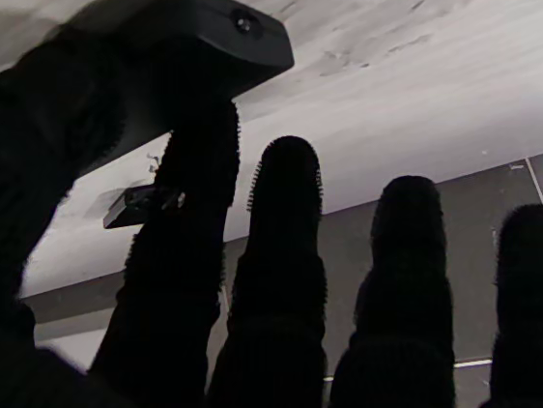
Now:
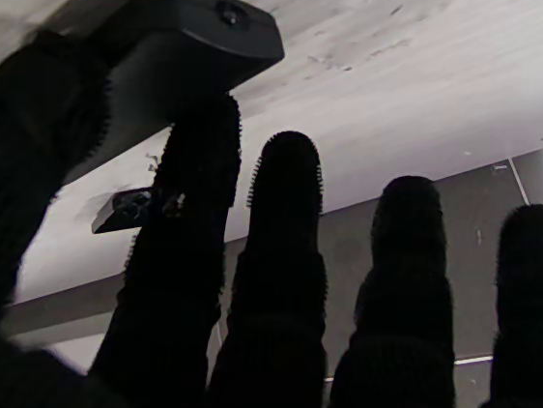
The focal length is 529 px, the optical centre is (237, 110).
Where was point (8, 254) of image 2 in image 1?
on the gripper
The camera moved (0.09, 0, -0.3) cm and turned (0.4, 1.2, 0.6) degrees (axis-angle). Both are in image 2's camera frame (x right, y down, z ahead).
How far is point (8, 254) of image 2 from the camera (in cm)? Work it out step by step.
Match in image 1: it moves with the camera, so can't triangulate
Depth ≈ 6.3 cm
